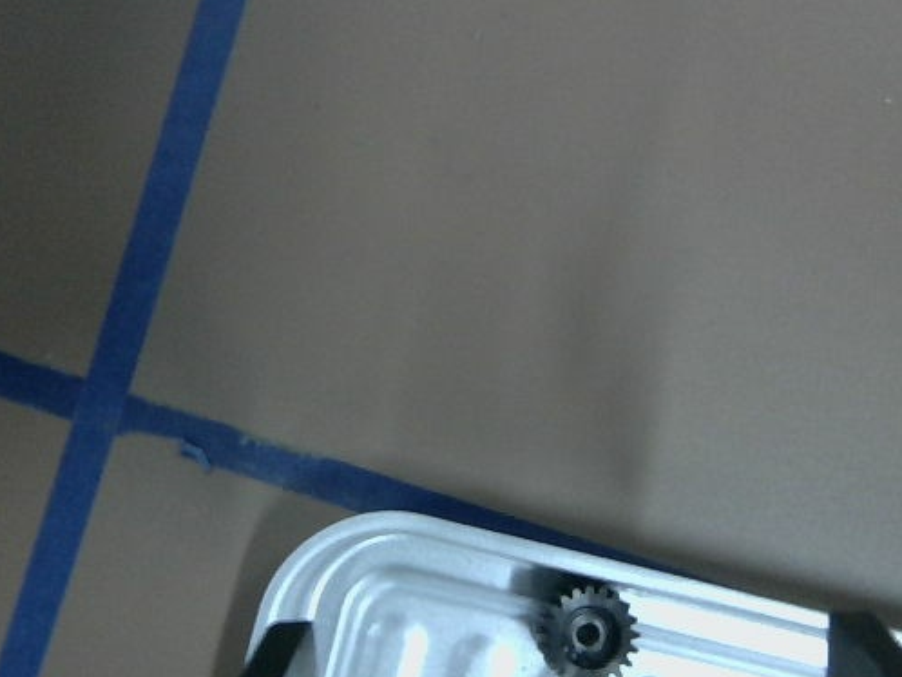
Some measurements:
Is the gripper pointing at the small grey bearing gear tightly enough, meaning within 0.03 meters? Return a boolean.

true

If I want the fingers aimed exactly at the ribbed metal tray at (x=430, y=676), how do I shift them without going forward in metres?

left: 0.029, down: 0.024

What's the depth to the small grey bearing gear in metres? Number only.

0.188

Forward gap along the gripper's pointing direction between gripper tips and the ribbed metal tray in metres? Number only.

0.029

